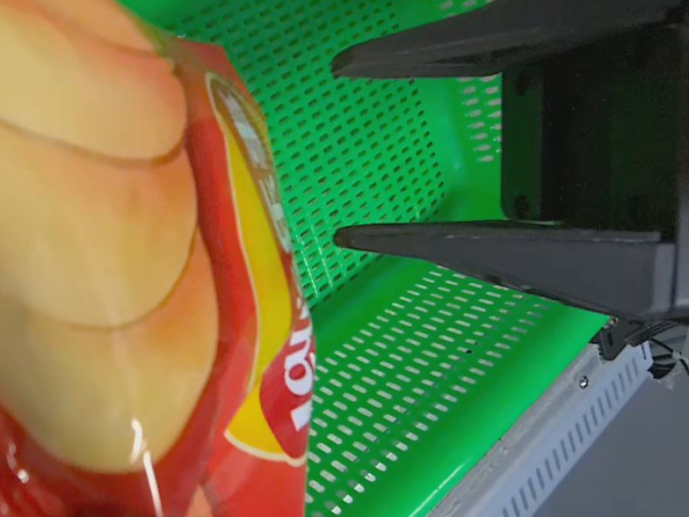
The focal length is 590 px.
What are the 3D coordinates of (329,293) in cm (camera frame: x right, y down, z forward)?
(-1.1, 1.9, 35.9)

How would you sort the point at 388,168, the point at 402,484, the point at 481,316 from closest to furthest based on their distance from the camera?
1. the point at 402,484
2. the point at 481,316
3. the point at 388,168

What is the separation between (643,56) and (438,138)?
0.227 metres

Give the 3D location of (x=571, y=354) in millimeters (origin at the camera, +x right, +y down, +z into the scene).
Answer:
(105, 45, 354)

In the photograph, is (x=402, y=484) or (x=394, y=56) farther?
(x=402, y=484)

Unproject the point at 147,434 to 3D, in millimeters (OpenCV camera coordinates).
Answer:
(-23, 20, 69)

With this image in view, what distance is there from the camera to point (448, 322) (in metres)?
0.357

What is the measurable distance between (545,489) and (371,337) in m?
0.253

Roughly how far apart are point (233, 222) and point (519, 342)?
281 mm

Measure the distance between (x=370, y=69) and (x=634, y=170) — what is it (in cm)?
7.3

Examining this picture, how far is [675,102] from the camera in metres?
0.184

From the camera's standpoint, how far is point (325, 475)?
0.924 ft

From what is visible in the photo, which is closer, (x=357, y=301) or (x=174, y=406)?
(x=174, y=406)

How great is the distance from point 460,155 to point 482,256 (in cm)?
24.1

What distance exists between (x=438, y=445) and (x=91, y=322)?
253 millimetres

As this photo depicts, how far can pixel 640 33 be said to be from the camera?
192mm

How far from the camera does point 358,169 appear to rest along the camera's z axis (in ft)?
1.211

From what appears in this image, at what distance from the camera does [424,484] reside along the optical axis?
0.284m

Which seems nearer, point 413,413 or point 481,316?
point 413,413

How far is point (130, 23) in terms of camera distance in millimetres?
77

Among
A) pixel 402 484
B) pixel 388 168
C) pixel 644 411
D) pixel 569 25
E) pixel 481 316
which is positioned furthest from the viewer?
pixel 644 411

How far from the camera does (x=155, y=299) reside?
2.80 inches

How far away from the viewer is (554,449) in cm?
53.7
